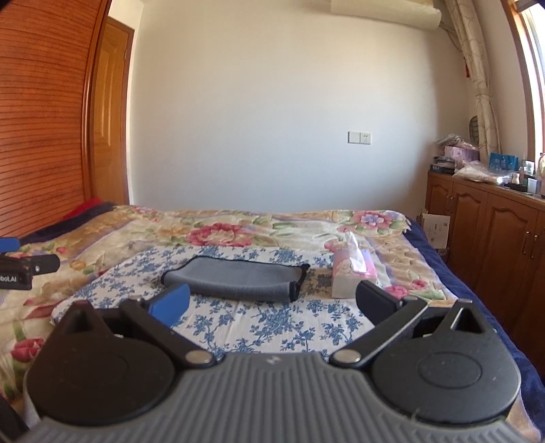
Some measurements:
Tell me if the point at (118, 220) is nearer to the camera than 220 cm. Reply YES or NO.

YES

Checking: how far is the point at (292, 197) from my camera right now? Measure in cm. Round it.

It's 193 cm away.

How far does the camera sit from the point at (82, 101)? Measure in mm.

Close to 849 mm.

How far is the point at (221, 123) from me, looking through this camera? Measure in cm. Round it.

It's 183 cm away.

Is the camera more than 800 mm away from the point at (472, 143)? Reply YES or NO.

YES

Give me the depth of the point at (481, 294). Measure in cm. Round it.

Maybe 97 cm.

